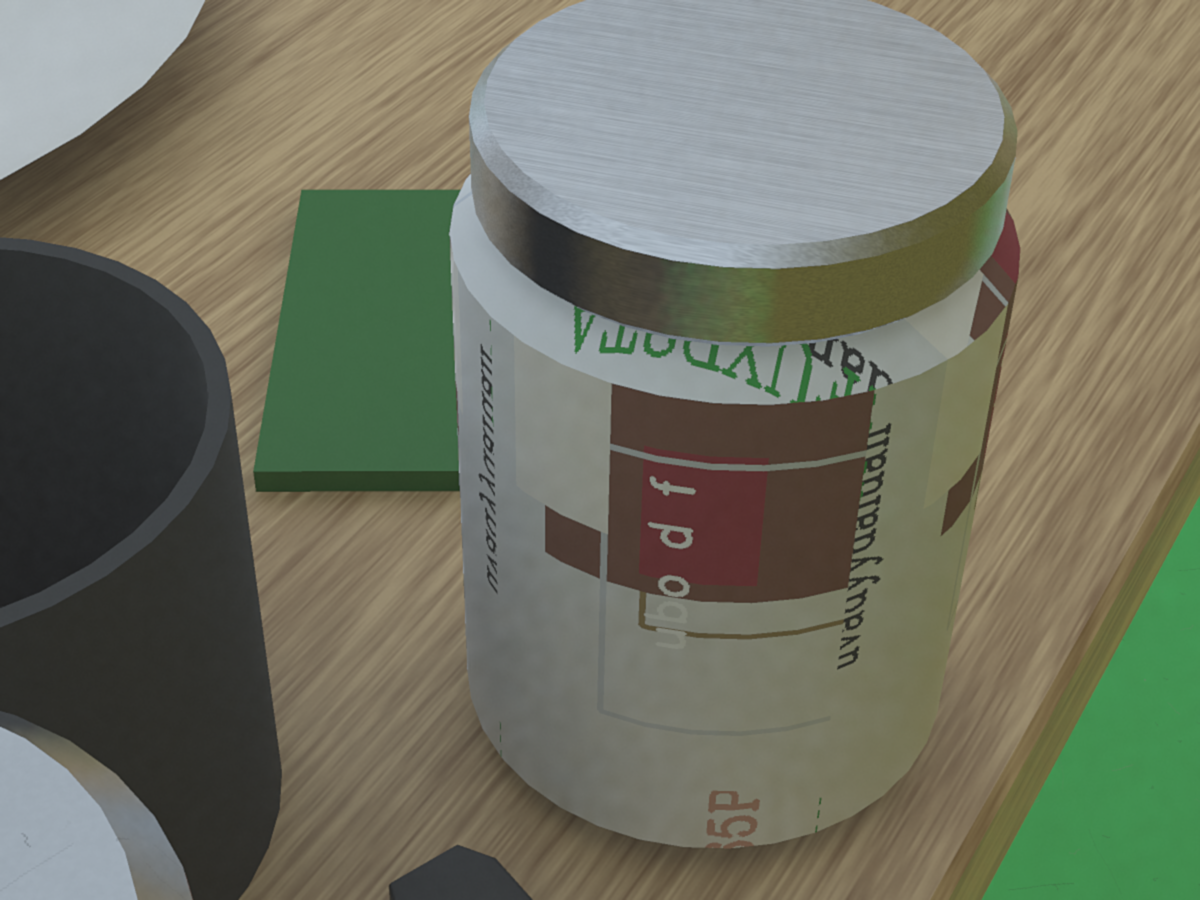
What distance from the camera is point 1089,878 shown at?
1136 mm

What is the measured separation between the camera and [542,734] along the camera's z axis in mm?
294

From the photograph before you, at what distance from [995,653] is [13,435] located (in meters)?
0.17

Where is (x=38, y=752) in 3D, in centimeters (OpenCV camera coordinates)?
(-4.5, 2.4, 15.6)

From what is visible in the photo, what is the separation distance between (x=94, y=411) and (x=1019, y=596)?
0.16 m

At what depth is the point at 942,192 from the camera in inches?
9.47

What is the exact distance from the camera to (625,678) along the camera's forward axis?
0.28 meters

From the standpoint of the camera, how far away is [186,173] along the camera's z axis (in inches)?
17.60

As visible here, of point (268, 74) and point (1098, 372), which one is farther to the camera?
point (268, 74)

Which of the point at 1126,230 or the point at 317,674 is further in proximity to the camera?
the point at 1126,230

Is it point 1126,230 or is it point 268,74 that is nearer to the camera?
point 1126,230

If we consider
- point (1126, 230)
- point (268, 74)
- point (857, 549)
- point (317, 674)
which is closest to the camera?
point (857, 549)

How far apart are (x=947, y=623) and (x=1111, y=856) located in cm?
91.4

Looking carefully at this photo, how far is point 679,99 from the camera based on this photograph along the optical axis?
25.7cm

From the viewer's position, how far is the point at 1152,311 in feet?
1.35

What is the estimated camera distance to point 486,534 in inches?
11.09

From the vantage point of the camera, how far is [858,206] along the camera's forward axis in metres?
0.24

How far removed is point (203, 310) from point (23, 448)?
0.10 meters

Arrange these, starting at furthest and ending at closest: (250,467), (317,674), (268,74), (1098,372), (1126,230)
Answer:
(268,74)
(1126,230)
(1098,372)
(250,467)
(317,674)

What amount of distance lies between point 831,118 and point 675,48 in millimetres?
26

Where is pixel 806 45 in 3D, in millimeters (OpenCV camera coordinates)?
(28, -55, 268)

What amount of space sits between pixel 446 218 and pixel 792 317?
0.658 feet

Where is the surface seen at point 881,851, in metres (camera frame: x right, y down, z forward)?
(0.043, 0.062, 0.303)
